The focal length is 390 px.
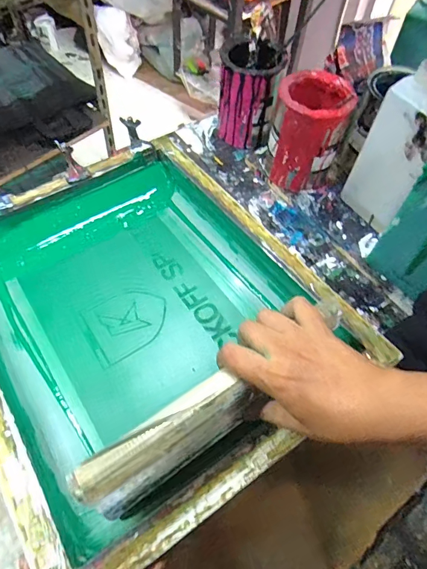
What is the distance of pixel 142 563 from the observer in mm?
318

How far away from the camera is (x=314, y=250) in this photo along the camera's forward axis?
604 mm

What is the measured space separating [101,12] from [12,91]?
113.3 centimetres

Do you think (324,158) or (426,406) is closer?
(426,406)

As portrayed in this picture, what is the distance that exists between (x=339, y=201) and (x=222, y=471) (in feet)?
1.511

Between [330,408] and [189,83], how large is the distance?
189.7 cm

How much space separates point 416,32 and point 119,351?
65.3 cm

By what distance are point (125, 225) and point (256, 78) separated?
30.5 centimetres

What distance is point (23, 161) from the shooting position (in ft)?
3.976

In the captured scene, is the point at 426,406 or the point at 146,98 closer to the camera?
the point at 426,406

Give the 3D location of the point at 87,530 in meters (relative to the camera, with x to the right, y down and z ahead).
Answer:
(-0.118, 0.230, 0.364)

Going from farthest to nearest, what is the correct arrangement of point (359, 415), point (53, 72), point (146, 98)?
point (146, 98) → point (53, 72) → point (359, 415)

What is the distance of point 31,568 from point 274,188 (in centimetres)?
58.2

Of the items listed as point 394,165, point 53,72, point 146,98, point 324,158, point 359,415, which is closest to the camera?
point 359,415

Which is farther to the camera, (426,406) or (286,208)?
(286,208)

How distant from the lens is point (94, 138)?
54.86 inches

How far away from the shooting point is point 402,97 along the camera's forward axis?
0.476m

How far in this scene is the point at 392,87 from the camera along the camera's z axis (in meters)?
0.484

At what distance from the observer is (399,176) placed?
1.729ft

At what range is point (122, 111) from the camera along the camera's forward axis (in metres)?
1.943

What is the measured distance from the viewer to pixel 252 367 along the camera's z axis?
1.035ft

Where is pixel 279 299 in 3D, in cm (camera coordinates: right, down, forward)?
(8.7, 2.0, 51.4)

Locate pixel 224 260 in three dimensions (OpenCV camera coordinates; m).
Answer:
(0.015, -0.035, 0.556)
